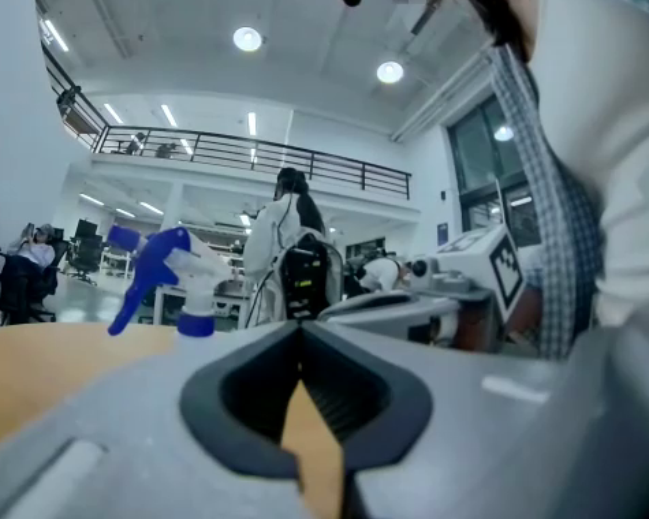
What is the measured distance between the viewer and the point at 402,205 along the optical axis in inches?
156.72

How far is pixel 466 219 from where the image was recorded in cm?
333.2

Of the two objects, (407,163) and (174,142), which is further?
(407,163)

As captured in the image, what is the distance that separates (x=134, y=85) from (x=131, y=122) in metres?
1.985

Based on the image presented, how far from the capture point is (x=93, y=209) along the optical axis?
10.959 feet

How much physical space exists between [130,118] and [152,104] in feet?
3.873

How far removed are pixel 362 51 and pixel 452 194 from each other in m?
3.191

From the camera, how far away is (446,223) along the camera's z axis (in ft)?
11.214

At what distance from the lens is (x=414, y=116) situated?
343.6cm

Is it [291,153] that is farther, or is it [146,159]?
[291,153]

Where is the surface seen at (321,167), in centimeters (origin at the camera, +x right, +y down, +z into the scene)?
(-1.3, -180.3, 380.3)

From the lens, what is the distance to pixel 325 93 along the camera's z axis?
11.755 feet

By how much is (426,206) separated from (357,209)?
1404 mm

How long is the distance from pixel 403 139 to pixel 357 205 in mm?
2157

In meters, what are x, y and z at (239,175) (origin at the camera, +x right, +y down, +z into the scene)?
(-1.375, -1.371, 2.994)

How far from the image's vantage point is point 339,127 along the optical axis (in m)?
3.925

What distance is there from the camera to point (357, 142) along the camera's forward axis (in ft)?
13.185

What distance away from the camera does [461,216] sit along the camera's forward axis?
3.339m

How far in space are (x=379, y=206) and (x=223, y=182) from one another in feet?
9.497

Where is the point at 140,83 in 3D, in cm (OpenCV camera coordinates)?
(-388.6, -371.1, 230.4)
